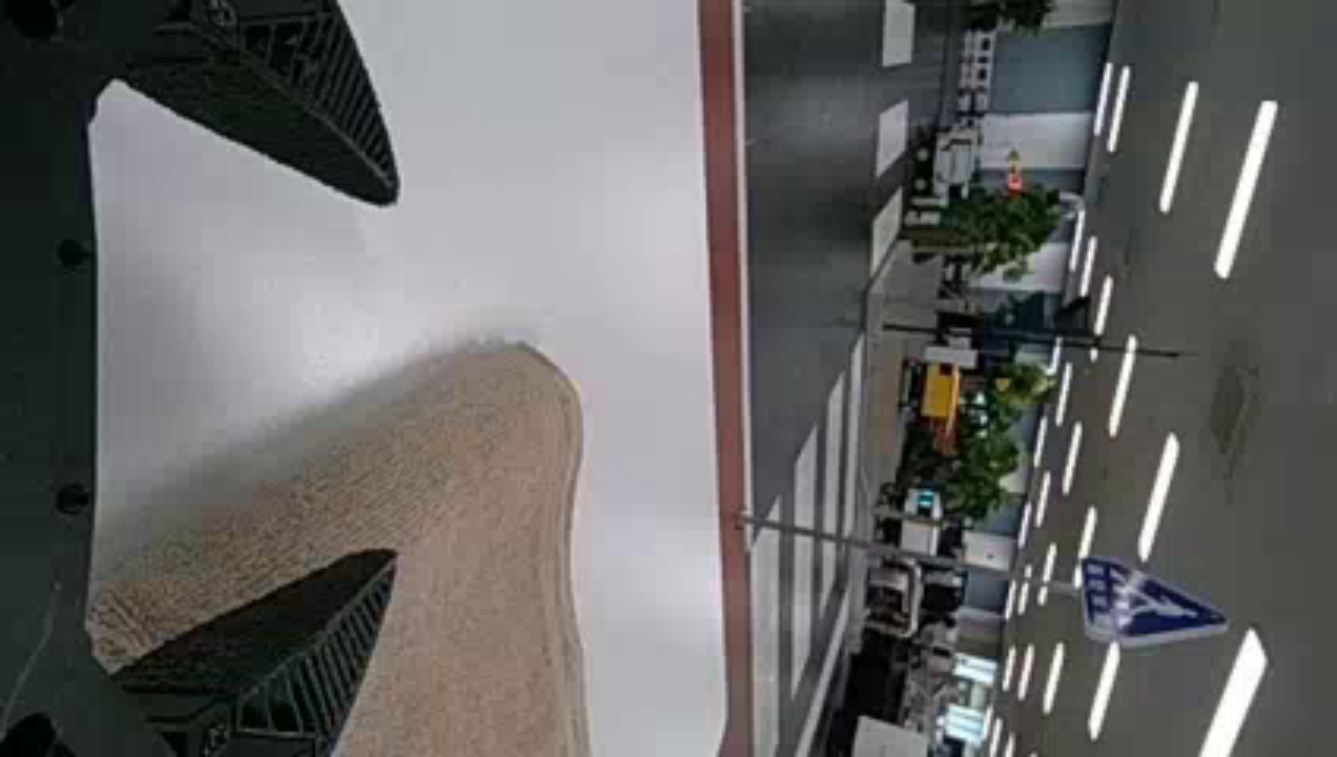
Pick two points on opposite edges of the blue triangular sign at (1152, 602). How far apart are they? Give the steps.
True span ≈ 44.4 cm
Edges: (1083, 602), (1199, 602)
Span in pixels = 1199 − 1083 = 116 px
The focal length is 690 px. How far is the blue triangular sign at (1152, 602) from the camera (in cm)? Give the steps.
Distance from the camera = focal length × true span ÷ span in pixels = 690 × 44.4 ÷ 116 = 264.1 cm
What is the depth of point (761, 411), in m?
3.781
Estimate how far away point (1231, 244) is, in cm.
502.9
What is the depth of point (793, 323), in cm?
415.0
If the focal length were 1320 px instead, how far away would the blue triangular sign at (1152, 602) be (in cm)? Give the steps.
Distance from the camera = focal length × true span ÷ span in pixels = 1320 × 44.4 ÷ 116 = 505.2 cm
